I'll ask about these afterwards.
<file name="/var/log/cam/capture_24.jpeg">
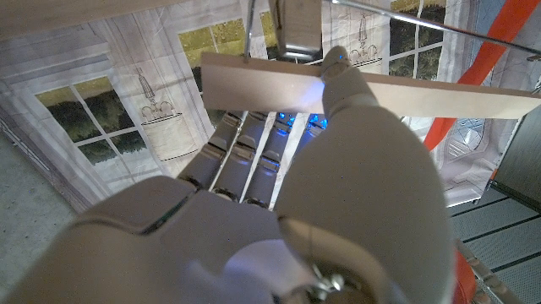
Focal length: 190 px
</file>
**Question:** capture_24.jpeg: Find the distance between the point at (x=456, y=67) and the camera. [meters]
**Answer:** Approx. 0.578 m.

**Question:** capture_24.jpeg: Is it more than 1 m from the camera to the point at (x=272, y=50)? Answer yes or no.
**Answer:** No.

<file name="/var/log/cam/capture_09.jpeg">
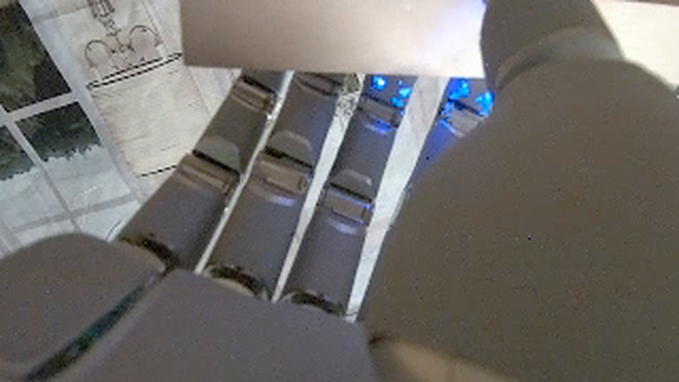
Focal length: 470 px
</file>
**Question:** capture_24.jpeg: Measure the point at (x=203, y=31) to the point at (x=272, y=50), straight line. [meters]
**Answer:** Approx. 0.166 m.

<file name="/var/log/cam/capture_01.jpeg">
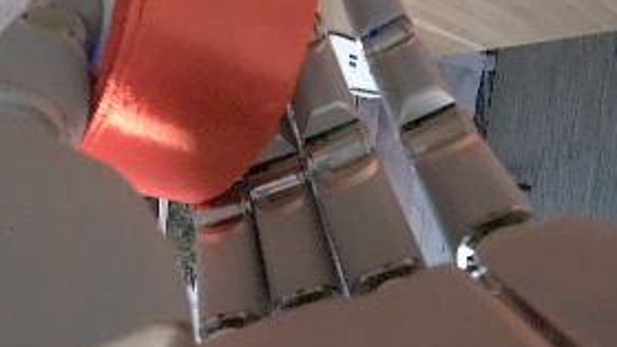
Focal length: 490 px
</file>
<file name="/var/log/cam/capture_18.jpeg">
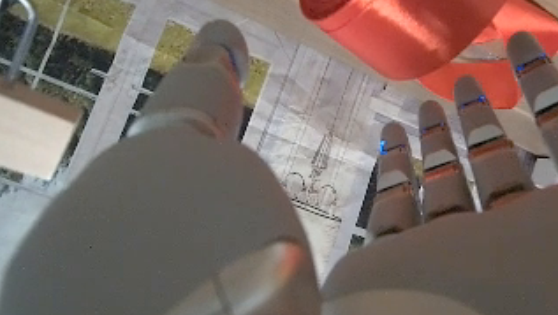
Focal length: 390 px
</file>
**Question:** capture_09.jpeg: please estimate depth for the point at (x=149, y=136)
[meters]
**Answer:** Approx. 0.547 m.

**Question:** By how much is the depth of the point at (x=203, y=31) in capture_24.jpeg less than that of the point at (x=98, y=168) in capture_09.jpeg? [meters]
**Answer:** 0.130 m.

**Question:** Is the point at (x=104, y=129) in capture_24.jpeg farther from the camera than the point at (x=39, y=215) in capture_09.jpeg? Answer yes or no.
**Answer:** No.

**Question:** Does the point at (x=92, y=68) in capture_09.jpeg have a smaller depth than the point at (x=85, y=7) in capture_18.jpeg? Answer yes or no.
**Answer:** Yes.

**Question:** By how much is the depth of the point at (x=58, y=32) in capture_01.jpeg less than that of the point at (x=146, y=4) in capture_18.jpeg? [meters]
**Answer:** 0.501 m.

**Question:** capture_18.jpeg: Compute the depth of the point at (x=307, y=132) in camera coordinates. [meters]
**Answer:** Approx. 0.564 m.

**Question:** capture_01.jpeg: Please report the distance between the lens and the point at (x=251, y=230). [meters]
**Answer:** Approx. 0.121 m.

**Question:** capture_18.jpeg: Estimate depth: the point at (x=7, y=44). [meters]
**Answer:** Approx. 0.613 m.

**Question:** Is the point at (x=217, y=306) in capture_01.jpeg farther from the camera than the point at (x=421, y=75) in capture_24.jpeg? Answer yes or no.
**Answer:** No.

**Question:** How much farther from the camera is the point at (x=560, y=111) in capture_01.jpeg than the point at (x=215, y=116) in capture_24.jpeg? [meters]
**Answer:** 1.240 m.

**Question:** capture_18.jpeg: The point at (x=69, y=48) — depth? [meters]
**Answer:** Approx. 0.602 m.

